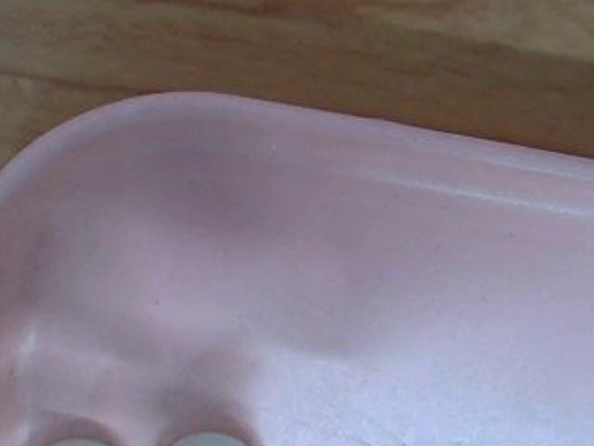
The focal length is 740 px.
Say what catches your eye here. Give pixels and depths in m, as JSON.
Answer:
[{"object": "pink tray", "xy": [490, 341], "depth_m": 0.114}]

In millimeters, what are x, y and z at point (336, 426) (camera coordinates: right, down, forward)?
(6, 33, 117)

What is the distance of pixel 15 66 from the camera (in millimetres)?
99

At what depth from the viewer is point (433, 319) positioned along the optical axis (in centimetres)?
11.2

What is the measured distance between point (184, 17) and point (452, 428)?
0.075 m

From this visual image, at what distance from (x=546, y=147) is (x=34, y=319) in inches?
3.11

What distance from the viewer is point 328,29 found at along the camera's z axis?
3.97 inches

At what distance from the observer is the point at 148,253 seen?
10.6 cm

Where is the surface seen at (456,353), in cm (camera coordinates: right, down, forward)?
(2.4, 2.0, 11.4)

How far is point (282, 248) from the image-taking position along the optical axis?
10.7 cm

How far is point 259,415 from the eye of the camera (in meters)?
0.116

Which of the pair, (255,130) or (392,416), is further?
(392,416)

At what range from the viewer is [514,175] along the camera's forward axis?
0.101 m

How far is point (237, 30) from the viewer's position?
10.0cm

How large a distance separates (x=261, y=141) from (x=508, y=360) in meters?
0.052

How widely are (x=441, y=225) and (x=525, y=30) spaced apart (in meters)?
0.029
